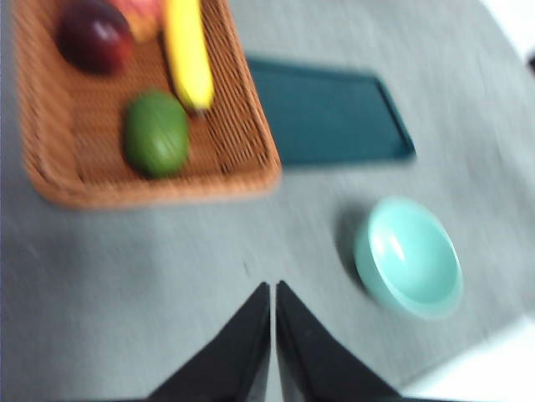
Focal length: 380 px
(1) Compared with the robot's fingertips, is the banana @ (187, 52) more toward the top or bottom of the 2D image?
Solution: The banana @ (187, 52) is closer to the top edge than the robot's fingertips.
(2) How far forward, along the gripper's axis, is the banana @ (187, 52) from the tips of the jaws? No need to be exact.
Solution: 300 millimeters more.
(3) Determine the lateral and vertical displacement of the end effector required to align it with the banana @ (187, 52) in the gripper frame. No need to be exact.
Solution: Adjust 86 millimeters to the left and 77 millimeters up.
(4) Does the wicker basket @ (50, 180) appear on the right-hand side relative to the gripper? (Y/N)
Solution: N
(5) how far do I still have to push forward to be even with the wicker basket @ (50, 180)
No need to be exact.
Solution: 138 millimeters.
